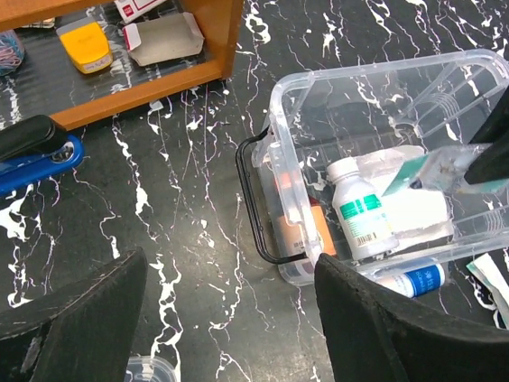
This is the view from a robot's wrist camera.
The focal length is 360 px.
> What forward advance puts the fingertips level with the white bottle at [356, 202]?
5.8 inches.
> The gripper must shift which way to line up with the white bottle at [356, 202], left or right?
Right, I think.
